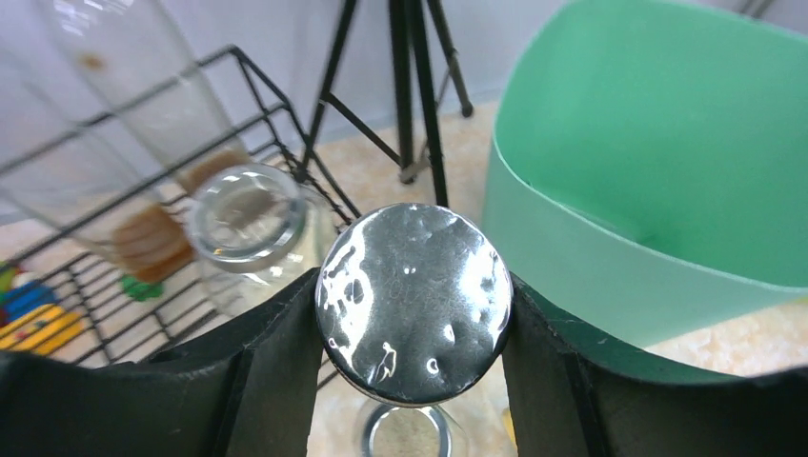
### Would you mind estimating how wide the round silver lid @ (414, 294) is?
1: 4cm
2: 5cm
2

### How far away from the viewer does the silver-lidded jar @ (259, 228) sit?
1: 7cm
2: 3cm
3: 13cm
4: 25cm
4

